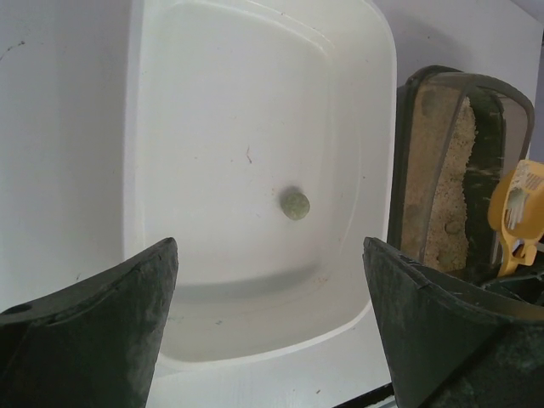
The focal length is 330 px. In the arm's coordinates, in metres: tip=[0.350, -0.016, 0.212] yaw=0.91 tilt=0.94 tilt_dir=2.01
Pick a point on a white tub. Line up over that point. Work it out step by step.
White tub: at (265, 98)
Going straight down, the gripper lands at: (164, 212)
Error right in the image ≈ 0.113 m
Error up in the image ≈ 0.121 m
Image right, in the arm's axes = (cos(yaw), sin(yaw)) = (cos(0.91), sin(0.91)) = (0.614, 0.790)
Image up, in the arm's axes = (-sin(yaw), cos(yaw)) = (-0.790, 0.614)
Move = error right * image right + error up * image up = 0.113 * (0.614, 0.790) + 0.121 * (-0.790, 0.614) = (-0.026, 0.164) m
Target = tip + move = (0.350, -0.016) + (-0.026, 0.164) = (0.324, 0.148) m
Distance to move = sqrt((-0.026)^2 + 0.164^2) = 0.166 m
Already lined up (within 0.02 m)? 0.166 >= 0.02, so no
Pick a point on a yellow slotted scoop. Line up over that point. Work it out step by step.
Yellow slotted scoop: at (516, 206)
Going straight down, the gripper lands at: (164, 212)
Error right in the image ≈ 0.427 m
Error up in the image ≈ -0.007 m
Image right, in the arm's axes = (cos(yaw), sin(yaw)) = (cos(0.91), sin(0.91)) = (0.614, 0.790)
Image up, in the arm's axes = (-sin(yaw), cos(yaw)) = (-0.790, 0.614)
Move = error right * image right + error up * image up = 0.427 * (0.614, 0.790) + (-0.007) * (-0.790, 0.614) = (0.268, 0.333) m
Target = tip + move = (0.350, -0.016) + (0.268, 0.333) = (0.618, 0.317) m
Distance to move = sqrt(0.268^2 + 0.333^2) = 0.427 m
Already lined up (within 0.02 m)? 0.427 >= 0.02, so no
